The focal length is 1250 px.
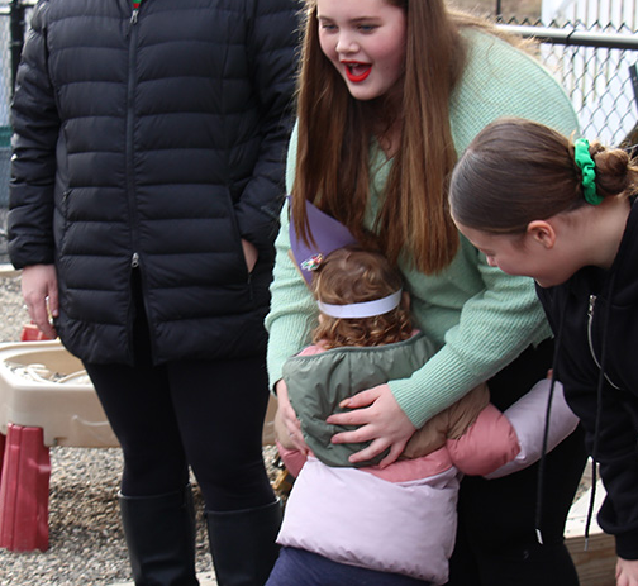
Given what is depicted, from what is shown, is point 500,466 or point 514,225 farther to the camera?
point 500,466

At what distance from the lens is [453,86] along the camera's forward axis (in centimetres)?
220

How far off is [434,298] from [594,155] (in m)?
0.53

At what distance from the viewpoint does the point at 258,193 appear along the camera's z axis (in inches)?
108

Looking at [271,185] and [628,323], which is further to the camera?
[271,185]

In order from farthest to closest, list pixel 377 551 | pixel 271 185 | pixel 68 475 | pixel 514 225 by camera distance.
1. pixel 68 475
2. pixel 271 185
3. pixel 377 551
4. pixel 514 225

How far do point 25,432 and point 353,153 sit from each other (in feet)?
5.49

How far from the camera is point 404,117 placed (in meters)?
2.18

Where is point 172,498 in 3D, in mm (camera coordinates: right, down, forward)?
(-353, 495, 2996)

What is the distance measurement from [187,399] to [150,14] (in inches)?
33.4

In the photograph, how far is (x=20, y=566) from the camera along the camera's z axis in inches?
138

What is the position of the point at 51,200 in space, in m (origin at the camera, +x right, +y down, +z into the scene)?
(-0.65, -0.22, 2.99)

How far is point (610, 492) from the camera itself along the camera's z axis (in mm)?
2031

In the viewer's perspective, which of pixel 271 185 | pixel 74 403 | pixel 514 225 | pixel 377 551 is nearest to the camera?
pixel 514 225

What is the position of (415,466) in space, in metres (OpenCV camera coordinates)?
(0.18, 0.31, 2.27)

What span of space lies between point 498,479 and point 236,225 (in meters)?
0.82

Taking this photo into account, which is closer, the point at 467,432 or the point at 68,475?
the point at 467,432

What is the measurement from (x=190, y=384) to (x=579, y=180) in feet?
3.88

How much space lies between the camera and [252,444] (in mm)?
2861

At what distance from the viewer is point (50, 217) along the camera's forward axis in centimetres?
298

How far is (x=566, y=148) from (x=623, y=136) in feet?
19.0

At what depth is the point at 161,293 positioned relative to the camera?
273cm

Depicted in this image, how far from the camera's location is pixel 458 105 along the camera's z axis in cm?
219
